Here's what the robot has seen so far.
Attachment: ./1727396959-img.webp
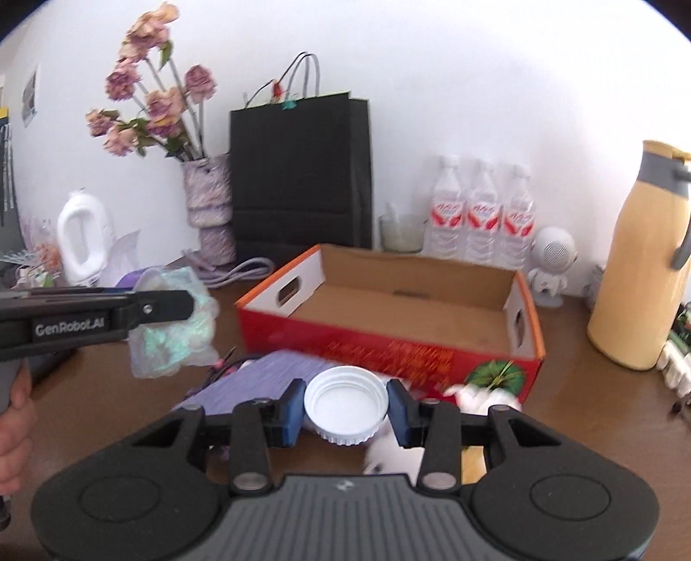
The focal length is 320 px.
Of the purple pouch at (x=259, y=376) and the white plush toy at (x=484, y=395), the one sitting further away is the purple pouch.
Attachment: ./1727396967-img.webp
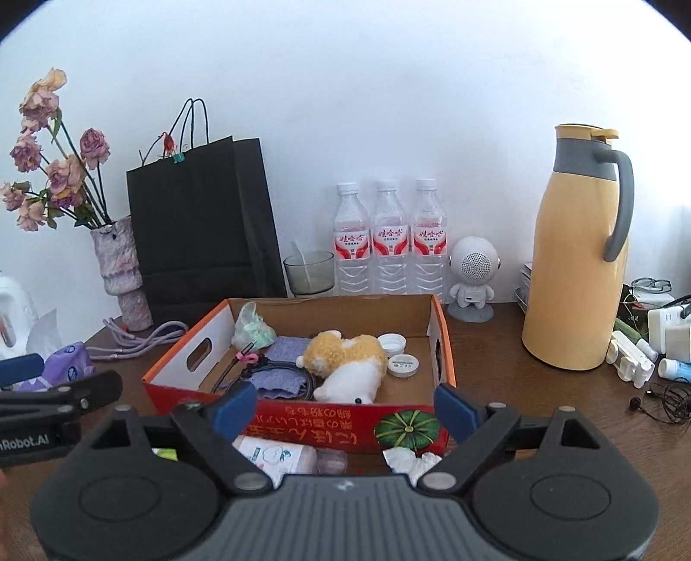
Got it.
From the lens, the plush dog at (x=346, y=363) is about 349 millimeters away.
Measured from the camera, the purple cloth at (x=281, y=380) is 379 millimeters away.
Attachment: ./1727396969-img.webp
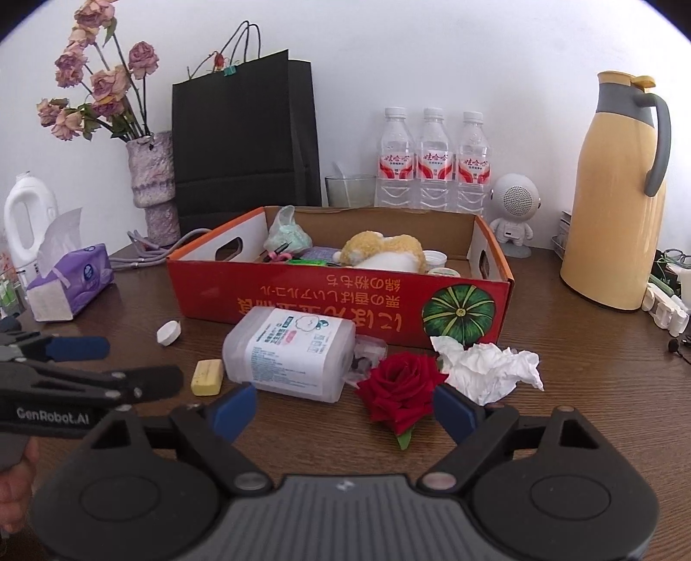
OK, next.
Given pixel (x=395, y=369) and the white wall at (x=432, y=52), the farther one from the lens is the white wall at (x=432, y=52).
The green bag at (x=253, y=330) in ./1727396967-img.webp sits 443 millimeters from the camera.
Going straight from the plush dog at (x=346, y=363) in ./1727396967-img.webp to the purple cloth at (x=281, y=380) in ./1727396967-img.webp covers 89 millimeters.
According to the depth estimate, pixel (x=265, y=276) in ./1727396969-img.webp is 269 millimeters from the camera.
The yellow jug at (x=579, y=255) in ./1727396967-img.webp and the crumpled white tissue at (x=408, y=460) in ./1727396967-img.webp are 294 millimeters apart.
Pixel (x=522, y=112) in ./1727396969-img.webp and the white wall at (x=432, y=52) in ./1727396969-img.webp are 181 millimeters apart.
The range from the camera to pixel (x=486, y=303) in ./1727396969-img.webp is 232 millimeters.
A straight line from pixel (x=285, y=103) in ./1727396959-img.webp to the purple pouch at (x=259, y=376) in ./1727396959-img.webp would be 443 millimeters long.
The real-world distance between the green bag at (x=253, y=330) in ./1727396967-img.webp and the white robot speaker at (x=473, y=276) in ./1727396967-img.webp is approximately 343 millimeters.
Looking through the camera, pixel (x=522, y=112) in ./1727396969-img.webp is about 405 millimeters away.
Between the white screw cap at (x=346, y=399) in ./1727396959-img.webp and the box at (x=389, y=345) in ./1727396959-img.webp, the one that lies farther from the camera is the box.
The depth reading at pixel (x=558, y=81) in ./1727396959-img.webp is 350 millimeters.
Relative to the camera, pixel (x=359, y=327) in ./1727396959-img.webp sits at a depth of 433 millimeters.
